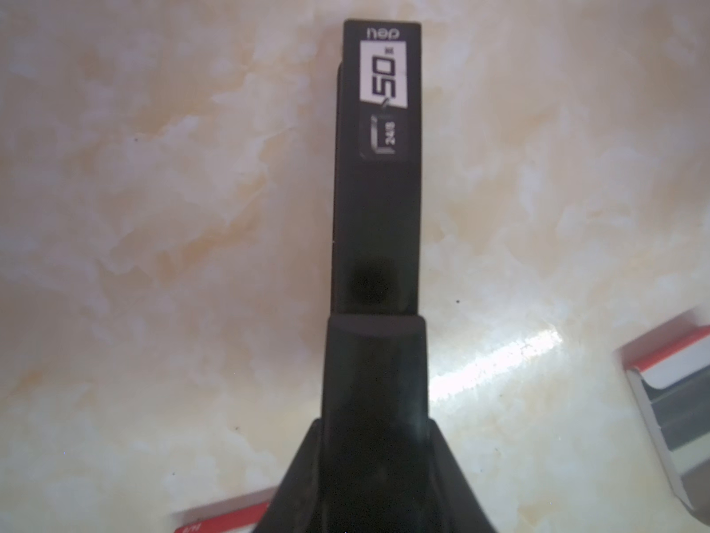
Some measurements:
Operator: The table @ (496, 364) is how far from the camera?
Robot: 13.2 cm
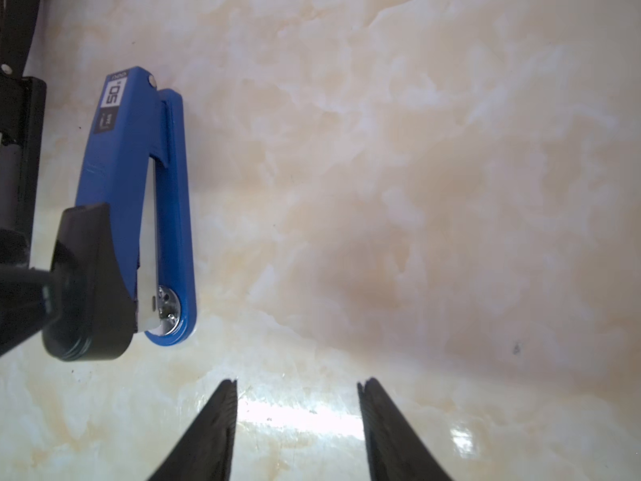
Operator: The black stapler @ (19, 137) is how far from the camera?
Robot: 18.3 cm
